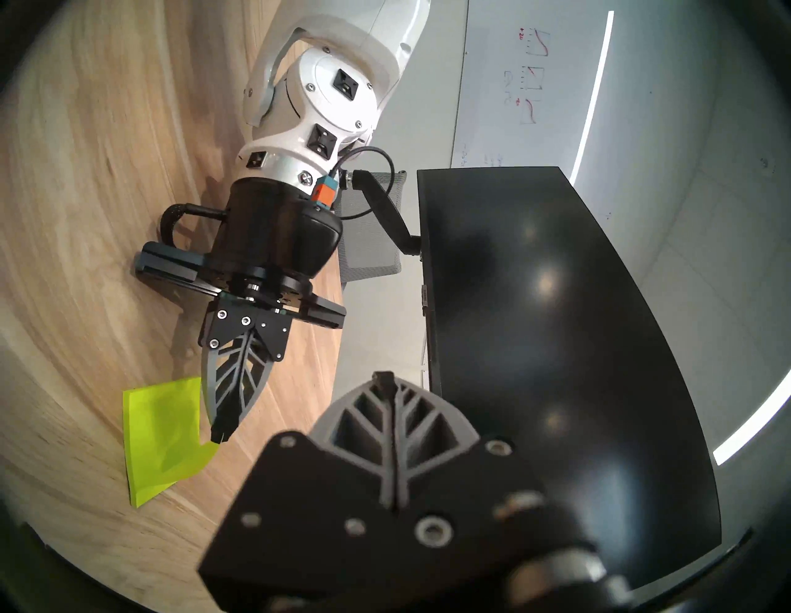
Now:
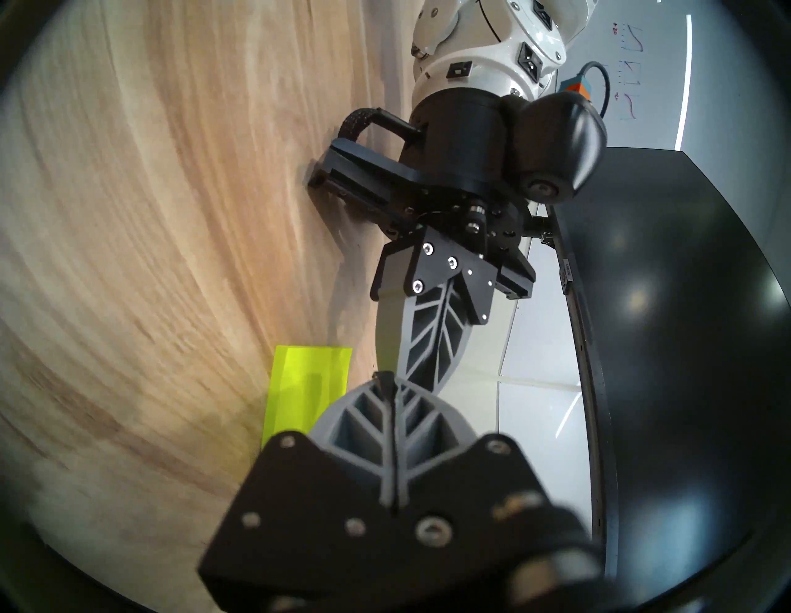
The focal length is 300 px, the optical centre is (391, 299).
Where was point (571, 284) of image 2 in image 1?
[426, 308]
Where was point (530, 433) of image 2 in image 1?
hidden
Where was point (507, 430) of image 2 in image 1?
hidden
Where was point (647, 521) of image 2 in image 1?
hidden
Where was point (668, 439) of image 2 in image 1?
hidden
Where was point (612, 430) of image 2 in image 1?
hidden
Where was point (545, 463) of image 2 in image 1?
hidden
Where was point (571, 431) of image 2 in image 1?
hidden
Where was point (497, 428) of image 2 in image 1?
hidden
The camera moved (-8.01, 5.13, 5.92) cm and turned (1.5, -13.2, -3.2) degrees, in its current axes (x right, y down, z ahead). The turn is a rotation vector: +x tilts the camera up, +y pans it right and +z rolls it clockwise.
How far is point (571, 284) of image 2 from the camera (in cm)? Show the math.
Same point in image 1: (426, 308)
Lens distortion: too large to triangulate
Depth ~ 37.7 cm
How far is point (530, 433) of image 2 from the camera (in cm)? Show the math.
Same point in image 1: hidden, so can't triangulate
Depth ~ 241.0 cm
